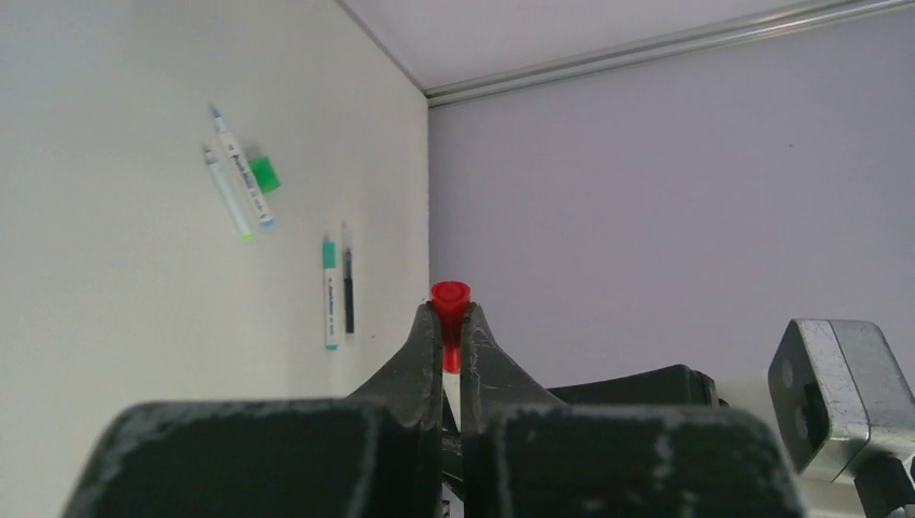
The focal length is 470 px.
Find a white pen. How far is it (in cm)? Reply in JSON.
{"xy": [233, 148], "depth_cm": 41.2}
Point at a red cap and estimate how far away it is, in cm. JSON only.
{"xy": [449, 291], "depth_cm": 13.6}
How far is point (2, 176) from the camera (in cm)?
26.4
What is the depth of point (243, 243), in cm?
42.1
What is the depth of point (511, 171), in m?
0.814
